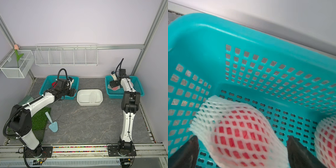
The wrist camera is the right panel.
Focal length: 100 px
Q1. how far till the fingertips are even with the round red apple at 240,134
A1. 1.0 cm

